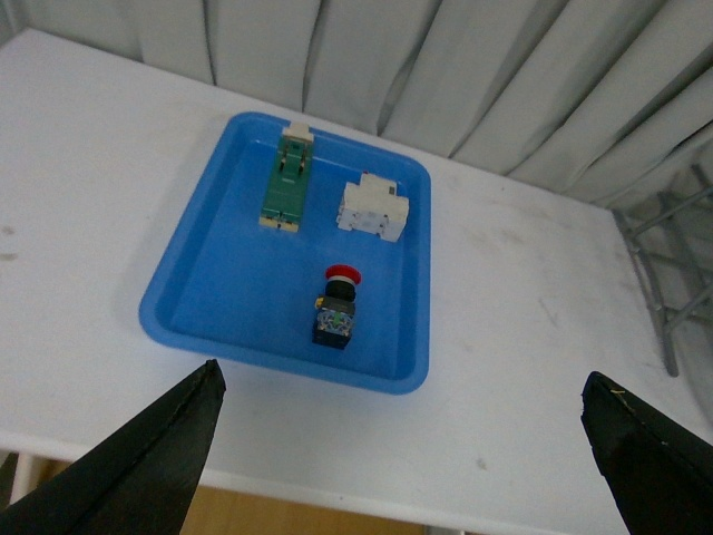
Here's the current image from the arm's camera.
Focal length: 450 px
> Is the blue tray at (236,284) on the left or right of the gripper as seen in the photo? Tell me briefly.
Left, as far as I can tell.
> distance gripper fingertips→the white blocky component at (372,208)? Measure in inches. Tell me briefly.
Close to 16.1 inches.
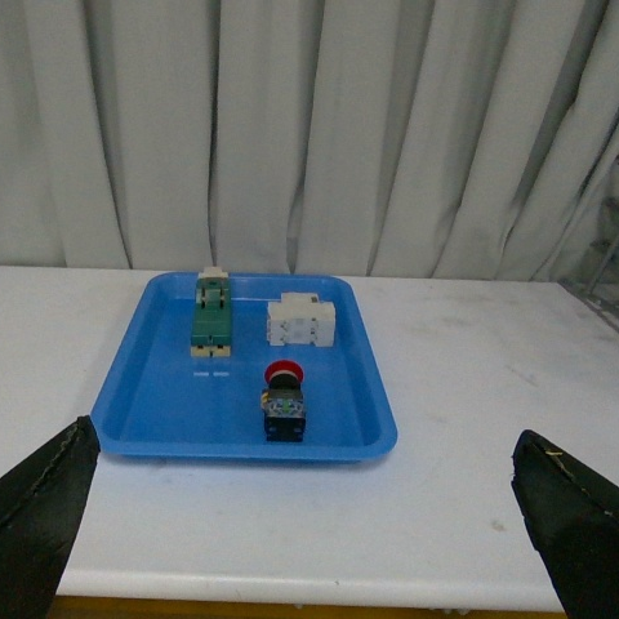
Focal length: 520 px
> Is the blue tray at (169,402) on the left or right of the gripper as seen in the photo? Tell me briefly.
Left, as far as I can tell.
